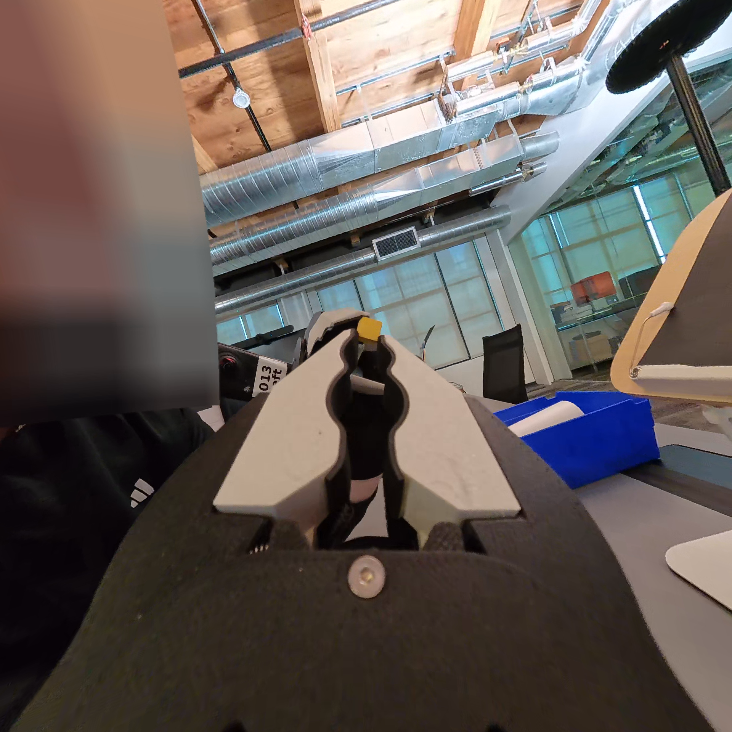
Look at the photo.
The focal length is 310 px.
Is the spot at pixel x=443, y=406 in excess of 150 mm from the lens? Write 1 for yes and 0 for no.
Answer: 0
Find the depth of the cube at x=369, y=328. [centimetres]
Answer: about 15.2 cm
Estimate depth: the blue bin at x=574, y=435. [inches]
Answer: about 17.8 in
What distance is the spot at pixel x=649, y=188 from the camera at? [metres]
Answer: about 4.696 m
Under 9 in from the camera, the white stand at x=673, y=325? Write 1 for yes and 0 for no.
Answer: 0
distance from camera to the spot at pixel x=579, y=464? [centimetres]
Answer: about 45.6 cm
